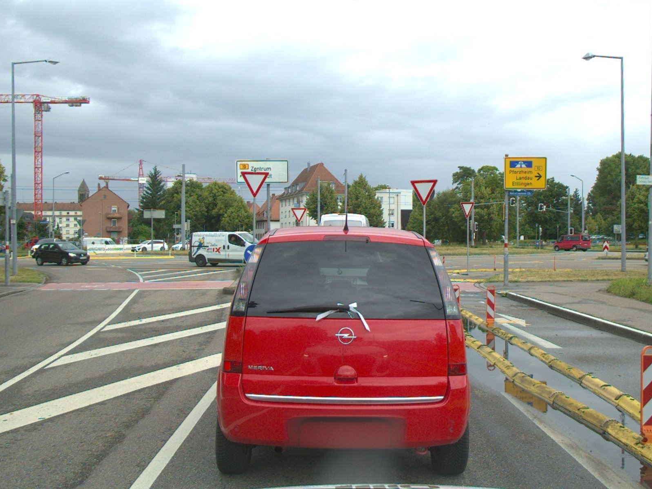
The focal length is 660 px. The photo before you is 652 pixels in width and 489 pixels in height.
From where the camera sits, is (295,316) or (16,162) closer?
(295,316)

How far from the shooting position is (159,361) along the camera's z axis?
8.47 meters

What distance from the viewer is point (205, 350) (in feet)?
30.5

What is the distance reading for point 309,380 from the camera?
3840 mm

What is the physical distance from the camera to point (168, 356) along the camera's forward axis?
8.86 m

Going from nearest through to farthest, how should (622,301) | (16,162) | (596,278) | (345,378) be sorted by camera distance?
(345,378) < (622,301) < (596,278) < (16,162)

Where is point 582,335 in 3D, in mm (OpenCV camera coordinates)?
(4414, 1492, 11147)

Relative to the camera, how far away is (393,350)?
12.7 ft

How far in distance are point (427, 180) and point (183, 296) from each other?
25.3ft

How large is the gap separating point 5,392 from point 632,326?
386 inches

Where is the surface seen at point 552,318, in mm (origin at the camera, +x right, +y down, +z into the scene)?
(4784, 1492, 13711)

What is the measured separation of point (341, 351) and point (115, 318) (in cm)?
1069

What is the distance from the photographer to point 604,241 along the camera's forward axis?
153 feet

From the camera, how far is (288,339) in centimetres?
394

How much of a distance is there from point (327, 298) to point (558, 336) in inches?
317

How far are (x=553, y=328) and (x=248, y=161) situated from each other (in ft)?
44.9

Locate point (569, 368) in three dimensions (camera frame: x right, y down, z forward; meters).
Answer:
(2.95, 1.44, 7.88)

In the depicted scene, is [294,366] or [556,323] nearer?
[294,366]

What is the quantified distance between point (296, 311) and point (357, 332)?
1.25ft

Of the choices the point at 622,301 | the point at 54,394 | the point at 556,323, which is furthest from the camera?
the point at 622,301

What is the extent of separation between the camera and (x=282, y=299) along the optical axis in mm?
4013

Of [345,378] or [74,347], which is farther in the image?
[74,347]

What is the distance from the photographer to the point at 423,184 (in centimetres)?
1914
